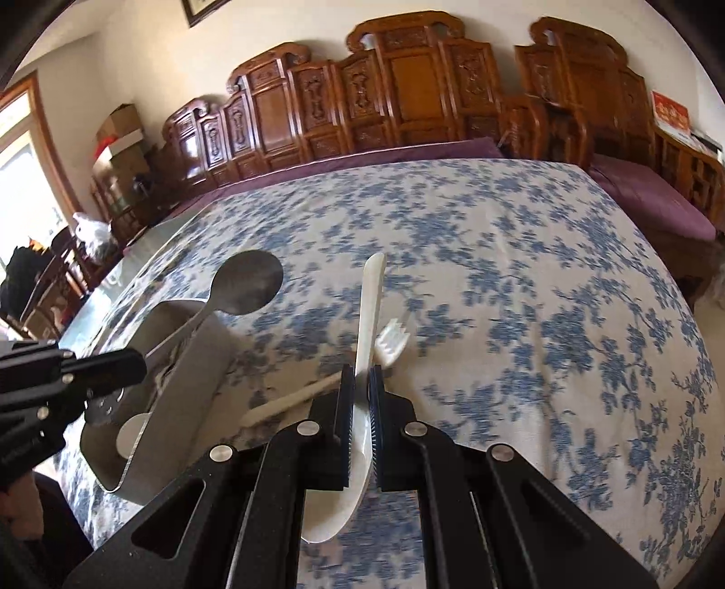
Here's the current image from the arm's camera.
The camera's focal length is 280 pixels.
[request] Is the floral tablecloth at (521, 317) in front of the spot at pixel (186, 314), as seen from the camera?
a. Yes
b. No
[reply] a. Yes
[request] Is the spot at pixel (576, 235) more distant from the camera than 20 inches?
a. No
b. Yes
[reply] a. No
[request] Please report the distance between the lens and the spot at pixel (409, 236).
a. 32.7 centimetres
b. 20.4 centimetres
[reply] a. 32.7 centimetres
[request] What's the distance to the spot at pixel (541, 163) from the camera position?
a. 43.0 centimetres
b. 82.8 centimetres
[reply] a. 43.0 centimetres
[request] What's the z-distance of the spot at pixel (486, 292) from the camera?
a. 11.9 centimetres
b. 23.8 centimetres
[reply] b. 23.8 centimetres
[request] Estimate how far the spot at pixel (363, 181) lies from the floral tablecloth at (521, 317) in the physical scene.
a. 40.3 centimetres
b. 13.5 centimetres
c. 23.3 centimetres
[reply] a. 40.3 centimetres
